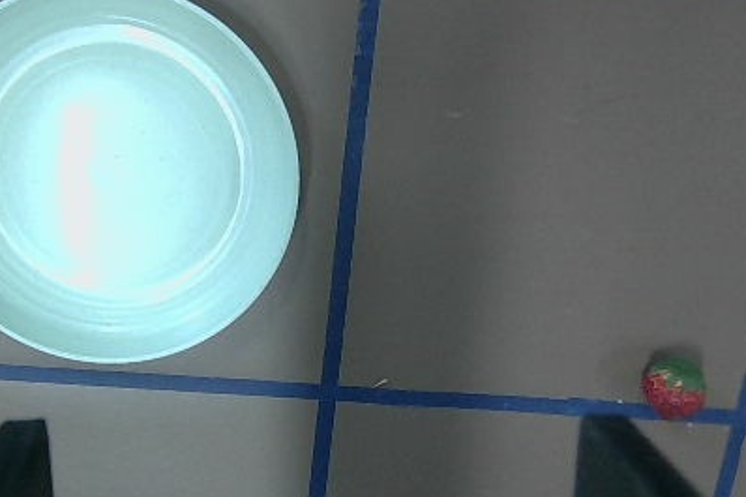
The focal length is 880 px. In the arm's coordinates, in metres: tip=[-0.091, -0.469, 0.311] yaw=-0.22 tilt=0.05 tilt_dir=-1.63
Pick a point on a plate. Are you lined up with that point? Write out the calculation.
Plate: pixel (104, 177)
Where the gripper would land: (280, 150)
Gap right in the picture ≈ -0.092 m
Gap up in the picture ≈ -0.014 m
Picture right, in the arm's axes = (cos(yaw), sin(yaw)) = (cos(-0.22), sin(-0.22)) = (0.976, -0.218)
Picture up, in the arm's axes = (-sin(yaw), cos(yaw)) = (0.218, 0.976)
Move = gap right × picture right + gap up × picture up = -0.092 × (0.976, -0.218) + (-0.014) × (0.218, 0.976) = (-0.093, 0.006) m
New position = tip + move = (-0.091, -0.469) + (-0.093, 0.006) = (-0.184, -0.463) m
Length of the move = √((-0.093)² + 0.006²) = 0.093 m
Lined up (within 0.02 m)? 0.093 ≥ 0.02, so no
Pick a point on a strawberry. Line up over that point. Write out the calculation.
Strawberry: pixel (673, 383)
Where the gripper would land: (280, 150)
Gap right in the picture ≈ 0.210 m
Gap up in the picture ≈ -0.130 m
Picture right, in the arm's axes = (cos(yaw), sin(yaw)) = (cos(-0.22), sin(-0.22)) = (0.976, -0.218)
Picture up, in the arm's axes = (-sin(yaw), cos(yaw)) = (0.218, 0.976)
Move = gap right × picture right + gap up × picture up = 0.210 × (0.976, -0.218) + (-0.130) × (0.218, 0.976) = (0.177, -0.173) m
New position = tip + move = (-0.091, -0.469) + (0.177, -0.173) = (0.086, -0.642) m
Length of the move = √(0.177² + (-0.173)²) = 0.248 m
Lined up before the move (within 0.02 m)? 0.248 ≥ 0.02, so no
